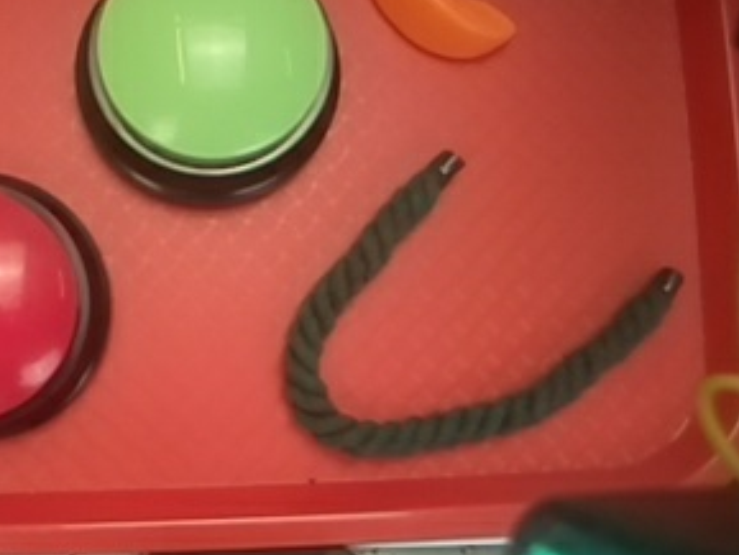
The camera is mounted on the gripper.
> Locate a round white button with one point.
There isn't a round white button in this view.
